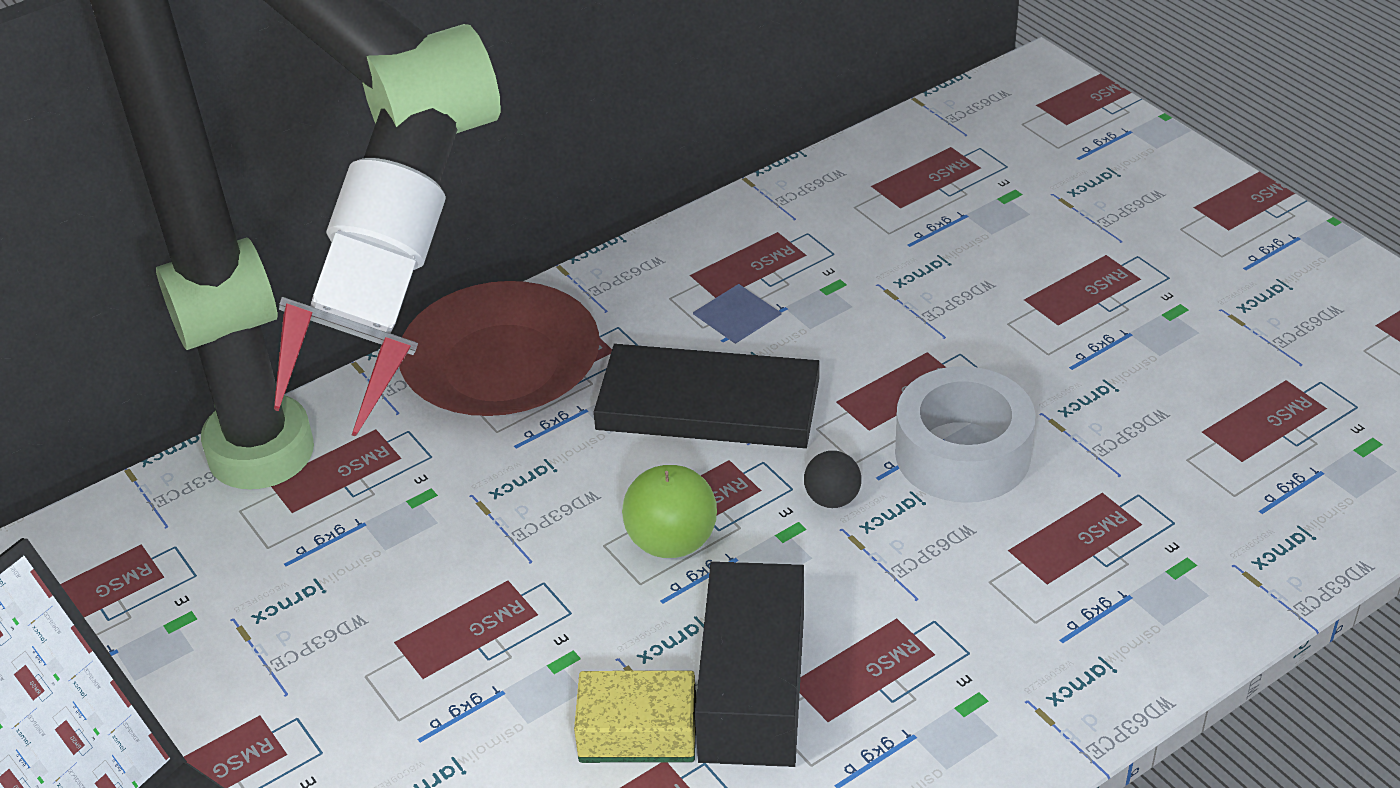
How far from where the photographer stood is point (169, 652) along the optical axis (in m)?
1.501

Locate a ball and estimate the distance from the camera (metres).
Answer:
[832, 479], 1.552 metres

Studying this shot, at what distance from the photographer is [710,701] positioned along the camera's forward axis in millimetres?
1369

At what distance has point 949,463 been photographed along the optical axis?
1556 millimetres

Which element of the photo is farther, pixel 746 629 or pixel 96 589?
pixel 96 589

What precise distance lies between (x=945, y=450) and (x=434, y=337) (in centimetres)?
48.6

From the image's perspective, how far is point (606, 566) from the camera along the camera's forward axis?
154.8 cm

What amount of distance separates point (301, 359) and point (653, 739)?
58.1 cm

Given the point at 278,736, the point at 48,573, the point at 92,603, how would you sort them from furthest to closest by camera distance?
1. the point at 92,603
2. the point at 278,736
3. the point at 48,573

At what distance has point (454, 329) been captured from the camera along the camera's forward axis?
69.08 inches

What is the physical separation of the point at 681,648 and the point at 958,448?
0.282m

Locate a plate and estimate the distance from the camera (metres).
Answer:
(500, 348), 1.740 metres

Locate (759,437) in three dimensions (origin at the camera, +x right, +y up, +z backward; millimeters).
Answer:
(51, -37, -1636)

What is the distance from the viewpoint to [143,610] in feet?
5.033

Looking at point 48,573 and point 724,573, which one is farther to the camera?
point 724,573

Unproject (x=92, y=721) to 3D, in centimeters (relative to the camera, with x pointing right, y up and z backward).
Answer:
(-43.1, -23.2, -136.2)

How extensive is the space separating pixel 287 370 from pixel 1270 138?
2.412 meters

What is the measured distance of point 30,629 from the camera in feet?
4.379

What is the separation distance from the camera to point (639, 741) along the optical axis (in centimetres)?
138.8
